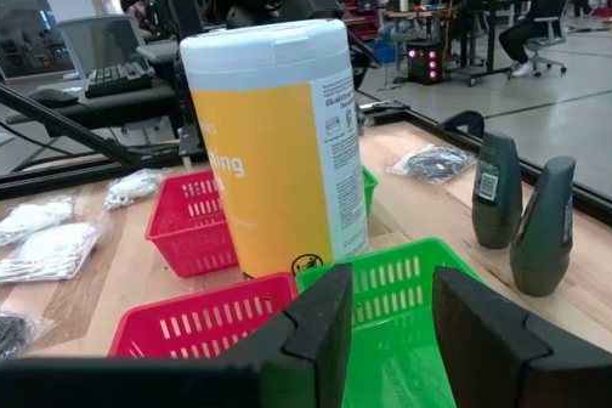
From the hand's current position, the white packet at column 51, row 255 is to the left.
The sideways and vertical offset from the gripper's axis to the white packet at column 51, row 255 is 33 centimetres to the left and 13 centimetres down.
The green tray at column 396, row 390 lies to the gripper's right.
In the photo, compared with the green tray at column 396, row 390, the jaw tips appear higher.
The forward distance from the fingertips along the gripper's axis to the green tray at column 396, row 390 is 10 centimetres.
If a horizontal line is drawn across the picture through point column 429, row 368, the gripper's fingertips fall above it.
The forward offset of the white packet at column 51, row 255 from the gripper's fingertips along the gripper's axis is 27 centimetres.
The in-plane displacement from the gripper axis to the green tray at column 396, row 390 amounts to 2 centimetres to the right and 14 centimetres down.
